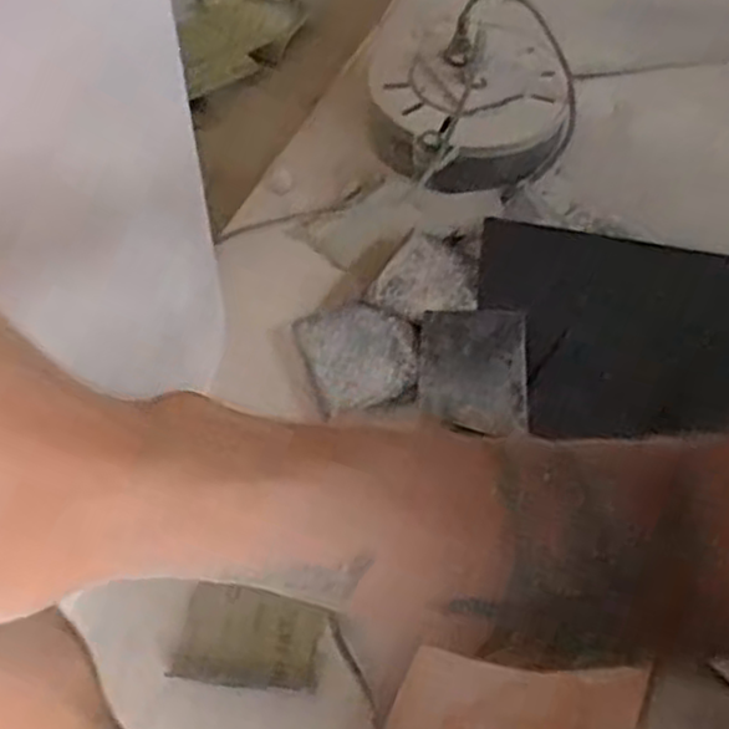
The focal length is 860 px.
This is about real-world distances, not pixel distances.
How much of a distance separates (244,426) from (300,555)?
4.6 cm

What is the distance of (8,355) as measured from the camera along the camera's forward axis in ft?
0.772

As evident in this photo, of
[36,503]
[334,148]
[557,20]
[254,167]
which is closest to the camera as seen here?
[36,503]

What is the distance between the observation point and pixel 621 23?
3.821ft

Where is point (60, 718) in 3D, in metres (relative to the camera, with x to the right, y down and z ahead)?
(-0.087, 0.101, 0.242)

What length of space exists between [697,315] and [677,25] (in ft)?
1.670

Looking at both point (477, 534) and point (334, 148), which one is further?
point (334, 148)

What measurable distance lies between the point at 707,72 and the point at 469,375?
0.579m

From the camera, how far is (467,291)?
2.775ft

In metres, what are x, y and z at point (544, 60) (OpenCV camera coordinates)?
(0.204, -0.344, 0.986)

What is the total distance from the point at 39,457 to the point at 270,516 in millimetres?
73

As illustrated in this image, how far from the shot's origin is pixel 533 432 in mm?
764

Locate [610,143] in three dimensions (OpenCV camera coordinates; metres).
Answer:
(0.291, -0.261, 1.028)

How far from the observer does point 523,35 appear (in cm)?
100.4

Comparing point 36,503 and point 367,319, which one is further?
point 367,319

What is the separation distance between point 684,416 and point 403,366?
0.876ft

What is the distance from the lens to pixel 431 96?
0.933m

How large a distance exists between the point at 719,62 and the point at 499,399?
1.999ft

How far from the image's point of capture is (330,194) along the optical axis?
94.1cm

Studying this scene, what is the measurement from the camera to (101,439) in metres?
0.239

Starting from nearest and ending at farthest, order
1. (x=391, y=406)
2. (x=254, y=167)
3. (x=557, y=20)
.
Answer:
(x=391, y=406)
(x=557, y=20)
(x=254, y=167)

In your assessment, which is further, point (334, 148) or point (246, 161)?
point (246, 161)

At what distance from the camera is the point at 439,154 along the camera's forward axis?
909 millimetres
